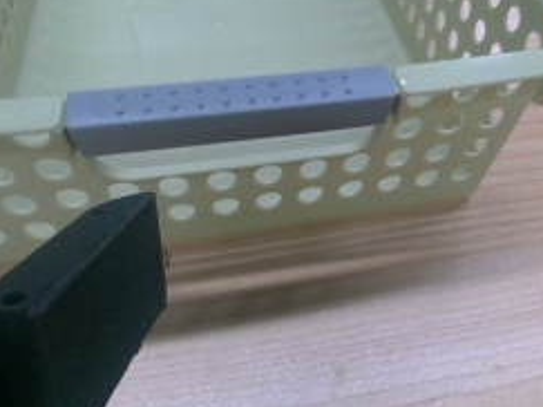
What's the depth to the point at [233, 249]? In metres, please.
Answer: Approximately 0.189 metres.
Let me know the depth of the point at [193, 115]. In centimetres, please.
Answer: I'd estimate 11.4 centimetres.
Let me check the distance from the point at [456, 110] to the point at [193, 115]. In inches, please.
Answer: Around 3.2 inches.
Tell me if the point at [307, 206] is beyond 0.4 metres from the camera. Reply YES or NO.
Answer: NO
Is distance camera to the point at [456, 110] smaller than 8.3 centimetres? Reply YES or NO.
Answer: NO
